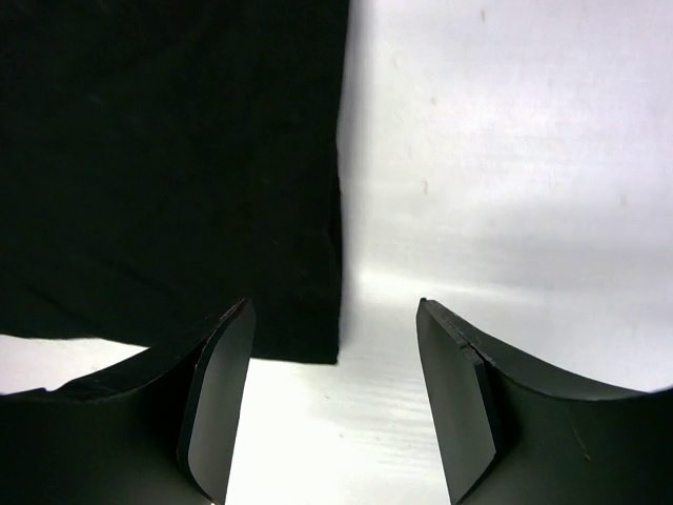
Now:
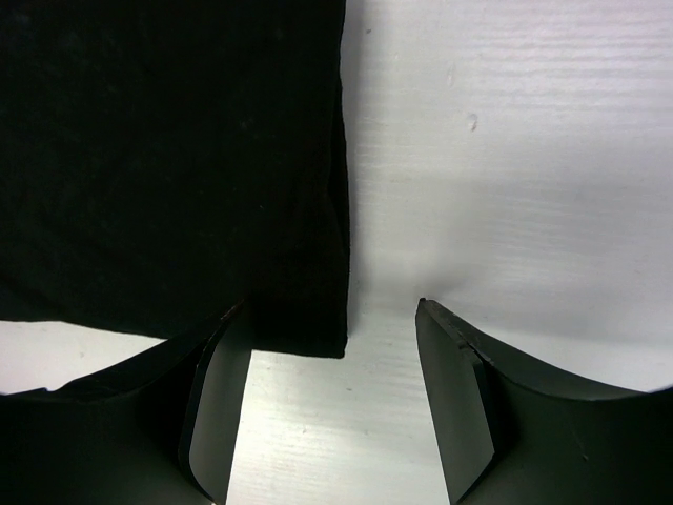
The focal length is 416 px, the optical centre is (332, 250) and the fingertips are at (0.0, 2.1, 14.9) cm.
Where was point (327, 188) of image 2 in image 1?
[327, 230]
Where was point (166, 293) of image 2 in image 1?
[192, 312]
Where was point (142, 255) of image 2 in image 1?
[174, 281]
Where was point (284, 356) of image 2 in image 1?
[284, 365]
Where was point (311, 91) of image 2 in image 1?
[317, 158]
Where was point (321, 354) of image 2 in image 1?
[317, 360]
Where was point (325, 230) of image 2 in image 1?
[324, 262]
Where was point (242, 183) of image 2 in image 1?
[260, 224]
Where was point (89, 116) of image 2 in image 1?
[141, 171]
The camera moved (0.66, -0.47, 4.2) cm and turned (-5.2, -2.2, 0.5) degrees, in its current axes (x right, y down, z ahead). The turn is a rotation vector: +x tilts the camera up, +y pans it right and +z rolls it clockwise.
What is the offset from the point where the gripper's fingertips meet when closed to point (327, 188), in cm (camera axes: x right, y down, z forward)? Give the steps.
Same point in image 1: (327, 230)
Lens distortion: small
Corrected for the turn = (327, 230) rotated by (5.2, 2.2, -0.5) degrees = (343, 192)
Shift in x = 343 - 327 = 16 px
Pixels from centre = 343 - 332 = 11 px
Depth = (focal length * move right - pixels from centre * move ahead) / shift = (416 * 0.66 - 11 * 4.2) / 16 = (274.56 - 46.2) / 16 = 228.36 / 16 = 14.3 cm
Right of the camera = (x - centre x) * depth / focal length = (327 - 332) * 14.3 / 416 = -0.2 cm
Down from the camera = (y - centre y) * depth / focal length = (188 - 250) * 14.3 / 416 = -2.1 cm
From the fingertips = (right, down, depth) - fingertips = (-0.2, -2.1, 14.3) - (0.0, 2.1, 14.9) = (-0.2, -4.2, -0.6) cm
If I closed now, would that point be between the fingertips? no
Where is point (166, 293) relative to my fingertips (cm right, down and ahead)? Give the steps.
Same point in image 1: (192, 312)
Lens distortion: small
Corrected for the turn = (192, 312) rotated by (5.2, 2.2, -0.5) degrees = (211, 274)
Shift in x = 211 - 166 = 45 px
Pixels from centre = 211 - 332 = -121 px
Depth = (focal length * move right - pixels from centre * move ahead) / shift = (416 * 0.66 - (-121) * 4.2) / 45 = (274.56 - (-508.2)) / 45 = 782.76 / 45 = 17.4 cm
Right of the camera = (x - centre x) * depth / focal length = (166 - 332) * 17.4 / 416 = -6.9 cm
Down from the camera = (y - centre y) * depth / focal length = (293 - 250) * 17.4 / 416 = 1.8 cm
From the fingertips = (right, down, depth) - fingertips = (-6.9, 1.8, 17.4) - (0.0, 2.1, 14.9) = (-6.9, -0.3, 2.5) cm
If I closed now, would that point be between the fingertips? no
